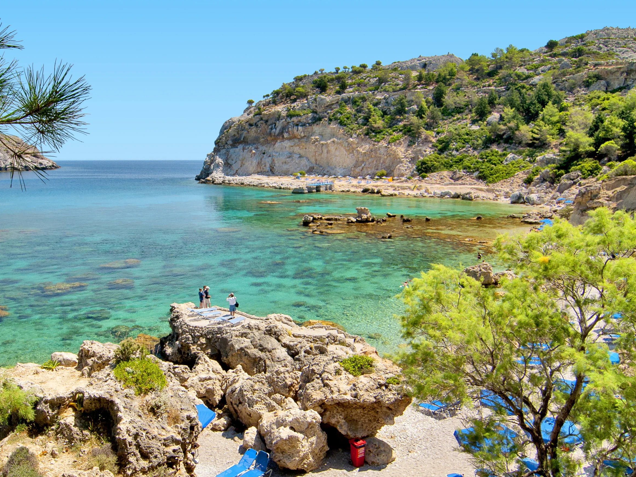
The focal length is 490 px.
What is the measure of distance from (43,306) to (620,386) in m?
24.1

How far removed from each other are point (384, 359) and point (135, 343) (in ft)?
23.7

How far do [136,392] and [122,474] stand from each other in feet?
7.37

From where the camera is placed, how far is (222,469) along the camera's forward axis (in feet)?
36.8

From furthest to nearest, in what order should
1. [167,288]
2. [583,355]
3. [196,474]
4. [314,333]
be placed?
[167,288] → [314,333] → [196,474] → [583,355]

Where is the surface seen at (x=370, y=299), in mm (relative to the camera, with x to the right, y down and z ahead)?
(2620, 3233, 25691)

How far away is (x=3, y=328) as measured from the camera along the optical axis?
2003 cm

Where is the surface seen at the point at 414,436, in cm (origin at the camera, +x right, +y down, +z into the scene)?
(253, 536, 1327)

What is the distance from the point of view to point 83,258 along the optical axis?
34.8m

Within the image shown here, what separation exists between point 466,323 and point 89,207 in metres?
70.6

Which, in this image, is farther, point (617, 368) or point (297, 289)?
point (297, 289)

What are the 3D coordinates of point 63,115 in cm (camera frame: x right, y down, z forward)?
(-227, -109, 418)

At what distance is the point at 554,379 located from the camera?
34.2 ft

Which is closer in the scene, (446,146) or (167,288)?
(167,288)

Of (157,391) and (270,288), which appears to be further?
(270,288)

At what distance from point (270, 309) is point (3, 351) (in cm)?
1170

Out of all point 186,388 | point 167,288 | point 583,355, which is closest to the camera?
point 583,355

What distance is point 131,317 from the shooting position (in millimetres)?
21885

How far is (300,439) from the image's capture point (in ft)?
37.0

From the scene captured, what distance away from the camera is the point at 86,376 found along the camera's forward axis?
42.6 ft

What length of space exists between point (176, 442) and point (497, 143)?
79.7 metres

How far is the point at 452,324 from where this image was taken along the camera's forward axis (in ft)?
33.1

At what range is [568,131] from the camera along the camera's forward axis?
214 ft
